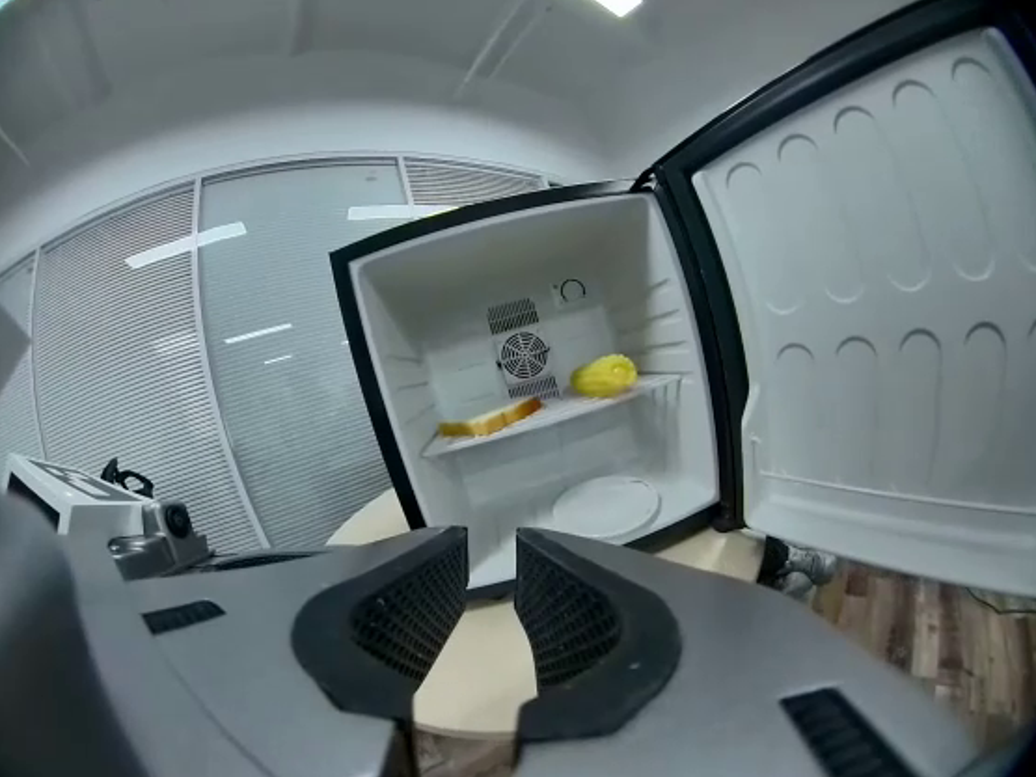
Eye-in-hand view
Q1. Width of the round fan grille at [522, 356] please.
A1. Looks like 8.2 centimeters.

